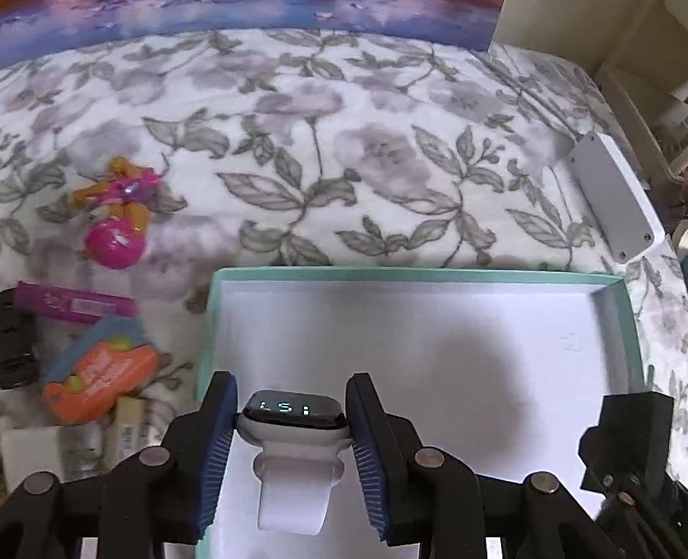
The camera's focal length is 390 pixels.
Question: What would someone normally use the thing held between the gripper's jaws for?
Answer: Telling the time on the wrist

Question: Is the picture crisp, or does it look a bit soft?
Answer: A bit soft and grainy

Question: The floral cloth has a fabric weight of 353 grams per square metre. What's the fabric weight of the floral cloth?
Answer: The floral cloth's fabric weight is 353 grams per square metre.

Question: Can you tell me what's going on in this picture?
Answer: A black gripper holds a white smartwatch above a shallow white box with a green rim, on a floral cloth with a small pink and orange toy and other small items to the left.

Question: Depth reading at the spot at pixel 180,443?
Answer: 78 millimeters.

